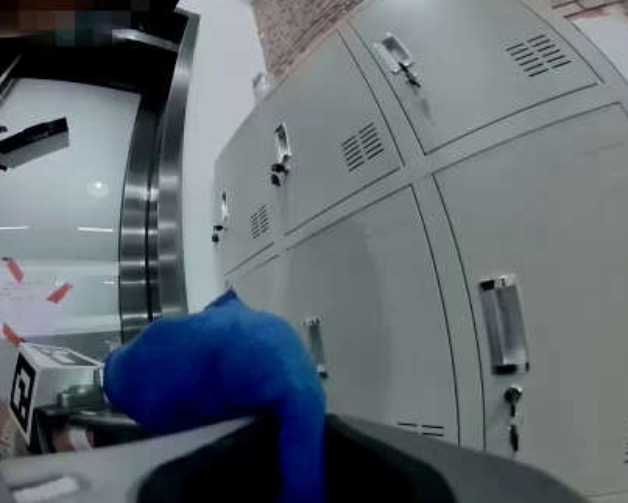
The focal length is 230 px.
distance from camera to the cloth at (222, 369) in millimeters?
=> 85 mm
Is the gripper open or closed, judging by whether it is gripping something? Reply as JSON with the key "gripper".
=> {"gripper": "closed"}
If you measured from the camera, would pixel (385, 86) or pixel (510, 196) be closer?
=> pixel (510, 196)
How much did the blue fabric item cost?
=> Can't tell from the photo
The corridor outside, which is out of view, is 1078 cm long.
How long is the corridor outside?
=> The corridor outside is 1078 cm long.
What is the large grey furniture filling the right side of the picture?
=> Metal lockers
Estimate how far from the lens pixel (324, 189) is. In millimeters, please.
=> 423 mm
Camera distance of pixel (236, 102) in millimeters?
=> 977 mm
